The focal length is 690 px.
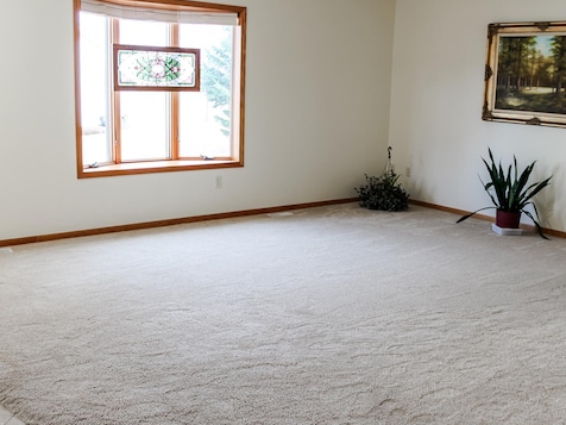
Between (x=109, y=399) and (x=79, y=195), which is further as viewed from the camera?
(x=79, y=195)

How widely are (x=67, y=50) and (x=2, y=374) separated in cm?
300

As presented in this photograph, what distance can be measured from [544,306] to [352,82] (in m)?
3.71

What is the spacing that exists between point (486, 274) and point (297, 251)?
4.78ft

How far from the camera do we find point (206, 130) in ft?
21.9

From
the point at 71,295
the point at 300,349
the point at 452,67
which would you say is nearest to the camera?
the point at 300,349

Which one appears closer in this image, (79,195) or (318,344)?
(318,344)

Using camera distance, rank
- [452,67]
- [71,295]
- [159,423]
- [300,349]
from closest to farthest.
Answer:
[159,423] → [300,349] → [71,295] → [452,67]

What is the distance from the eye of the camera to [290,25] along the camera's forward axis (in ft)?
22.0

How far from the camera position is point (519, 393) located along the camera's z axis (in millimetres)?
3103

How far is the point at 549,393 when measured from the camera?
3108mm

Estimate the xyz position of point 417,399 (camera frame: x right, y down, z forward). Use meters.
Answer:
(0.60, 0.83, 3.03)

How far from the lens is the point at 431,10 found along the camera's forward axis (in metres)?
7.12

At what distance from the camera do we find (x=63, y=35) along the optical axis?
5.41 metres

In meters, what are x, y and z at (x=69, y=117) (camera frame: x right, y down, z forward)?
(-1.68, -0.75, 5.56)

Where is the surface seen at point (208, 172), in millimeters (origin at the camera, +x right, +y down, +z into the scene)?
(-685, -374, 6459)

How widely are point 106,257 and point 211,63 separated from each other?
2280 millimetres

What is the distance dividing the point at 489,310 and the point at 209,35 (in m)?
3.72

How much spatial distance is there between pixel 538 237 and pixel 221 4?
3.53 m

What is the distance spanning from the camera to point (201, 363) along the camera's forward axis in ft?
11.1

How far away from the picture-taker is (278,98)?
6.76m

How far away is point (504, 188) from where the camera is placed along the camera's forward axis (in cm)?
631

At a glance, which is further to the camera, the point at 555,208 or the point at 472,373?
the point at 555,208
